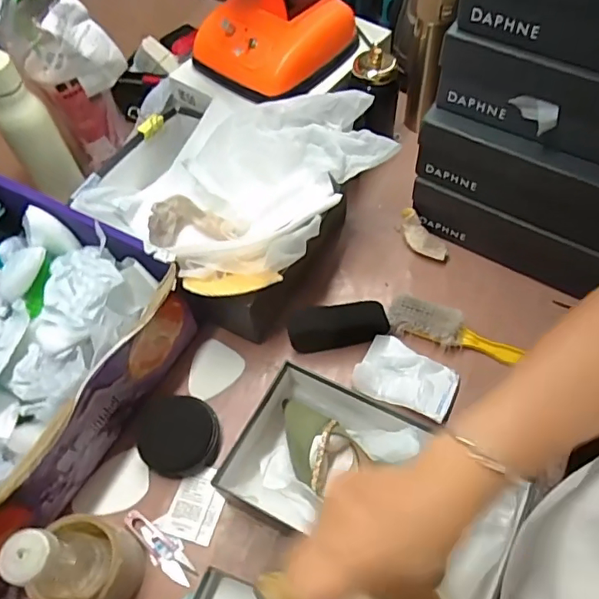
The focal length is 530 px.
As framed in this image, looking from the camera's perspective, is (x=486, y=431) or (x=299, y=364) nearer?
(x=486, y=431)

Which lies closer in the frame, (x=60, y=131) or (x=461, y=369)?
(x=461, y=369)

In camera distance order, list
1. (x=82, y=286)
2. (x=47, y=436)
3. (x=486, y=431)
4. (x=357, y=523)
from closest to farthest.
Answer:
(x=357, y=523) < (x=486, y=431) < (x=47, y=436) < (x=82, y=286)

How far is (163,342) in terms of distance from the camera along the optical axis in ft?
2.114

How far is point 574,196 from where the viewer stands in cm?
60.4

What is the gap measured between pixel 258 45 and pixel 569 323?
1.988ft

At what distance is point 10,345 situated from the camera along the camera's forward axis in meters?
0.611

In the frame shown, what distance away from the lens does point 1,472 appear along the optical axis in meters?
0.591

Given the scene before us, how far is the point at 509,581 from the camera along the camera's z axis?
0.388 metres

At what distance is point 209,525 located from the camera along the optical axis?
1.922 feet

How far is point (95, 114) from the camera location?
794 millimetres

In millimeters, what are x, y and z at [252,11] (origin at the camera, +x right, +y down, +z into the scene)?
(-63, -401, 767)

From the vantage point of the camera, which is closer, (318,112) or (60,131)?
(318,112)

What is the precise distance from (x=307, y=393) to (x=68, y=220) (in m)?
0.351

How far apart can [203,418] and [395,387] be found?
23.8 cm

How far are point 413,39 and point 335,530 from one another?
797 millimetres

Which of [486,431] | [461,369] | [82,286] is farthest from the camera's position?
[461,369]

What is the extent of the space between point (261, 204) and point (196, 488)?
0.366 metres

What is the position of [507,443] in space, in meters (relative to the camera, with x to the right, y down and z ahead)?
(0.130, 0.090, 0.316)

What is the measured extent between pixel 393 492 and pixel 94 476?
44.2 centimetres

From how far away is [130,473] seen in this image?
0.613 metres

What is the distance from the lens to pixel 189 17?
112.6 centimetres

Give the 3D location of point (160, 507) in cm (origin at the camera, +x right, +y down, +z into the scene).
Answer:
(-15.6, 23.8, 60.2)
